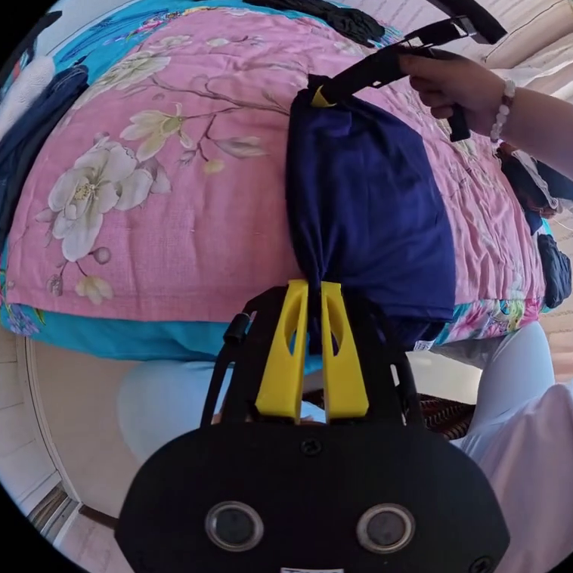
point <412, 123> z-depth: 31 centimetres.
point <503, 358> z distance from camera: 31 centimetres.
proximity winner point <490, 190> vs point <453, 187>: Point <453, 187>.
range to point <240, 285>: 18 centimetres.
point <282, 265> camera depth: 19 centimetres.
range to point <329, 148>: 20 centimetres.
